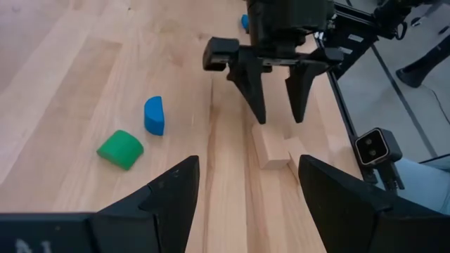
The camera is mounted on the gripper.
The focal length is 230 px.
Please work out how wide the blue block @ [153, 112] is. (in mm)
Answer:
Approximately 20 mm
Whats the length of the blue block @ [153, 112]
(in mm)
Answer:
Approximately 43 mm
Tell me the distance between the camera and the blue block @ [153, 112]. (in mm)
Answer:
Approximately 254 mm
